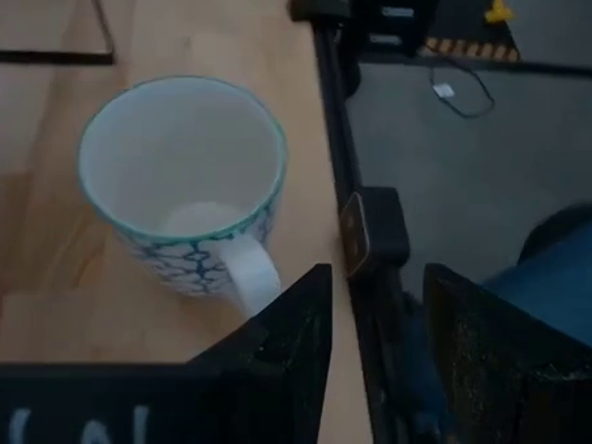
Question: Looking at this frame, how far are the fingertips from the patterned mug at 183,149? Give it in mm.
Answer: 151 millimetres.

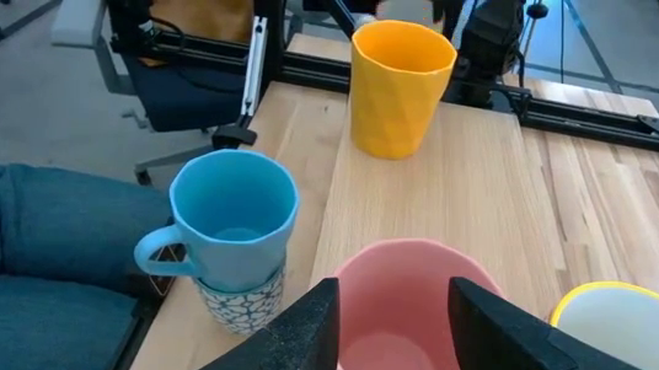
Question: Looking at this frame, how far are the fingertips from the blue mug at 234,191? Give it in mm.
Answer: 248 millimetres.

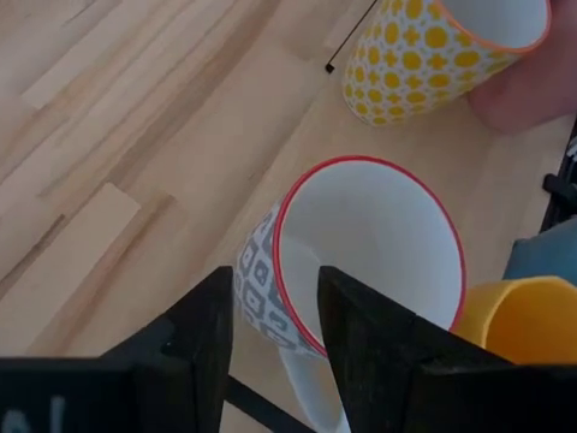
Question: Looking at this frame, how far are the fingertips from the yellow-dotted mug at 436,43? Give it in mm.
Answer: 178 millimetres.

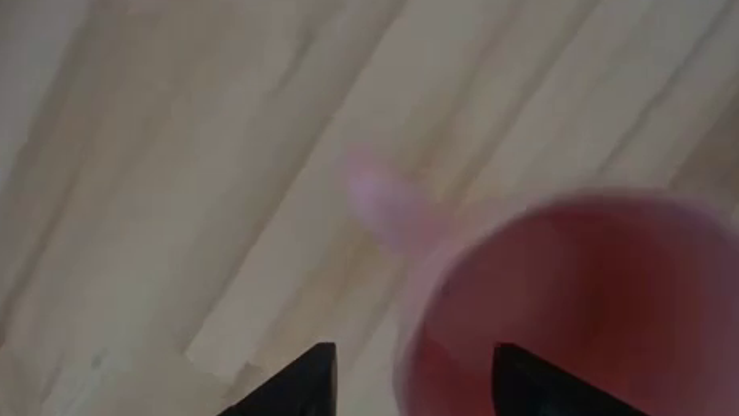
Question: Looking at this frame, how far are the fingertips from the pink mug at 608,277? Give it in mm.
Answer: 116 millimetres.

